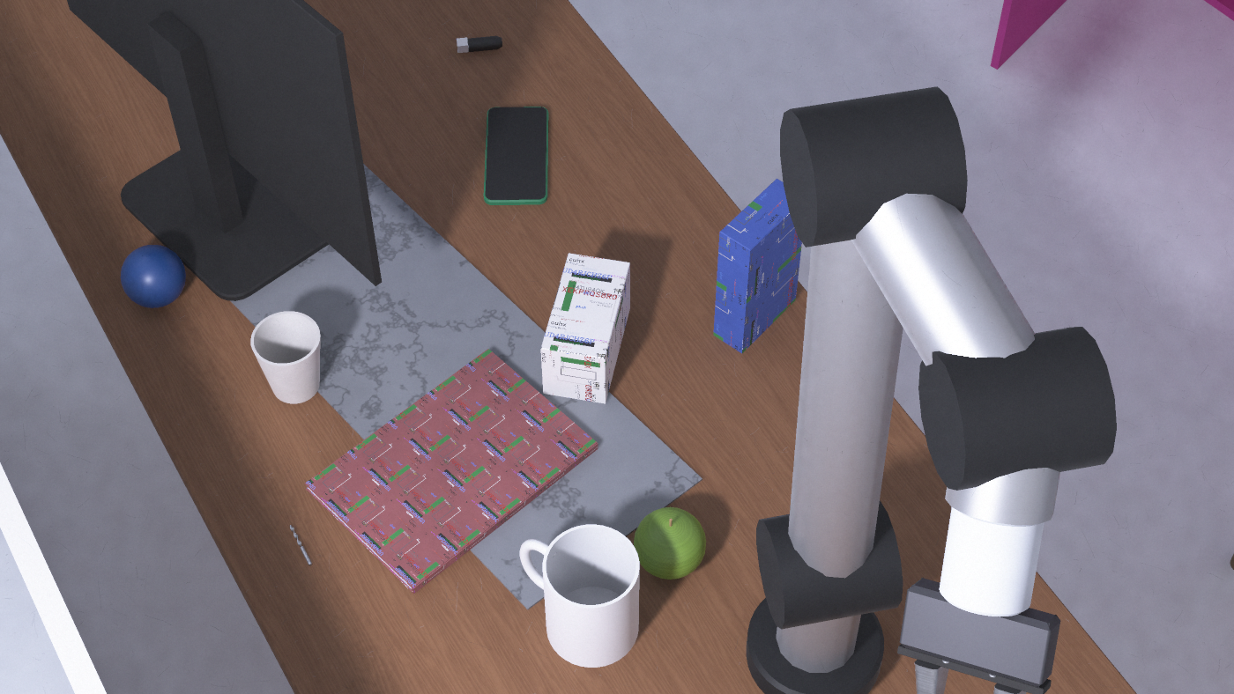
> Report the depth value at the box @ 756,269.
Roughly 1.91 m.
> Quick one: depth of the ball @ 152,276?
That's 2.00 m.
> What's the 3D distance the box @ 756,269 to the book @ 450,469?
The distance is about 0.36 m.
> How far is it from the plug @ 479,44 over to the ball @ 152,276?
I'd say 0.50 m.
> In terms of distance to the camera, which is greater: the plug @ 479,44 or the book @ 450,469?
Probably the plug.
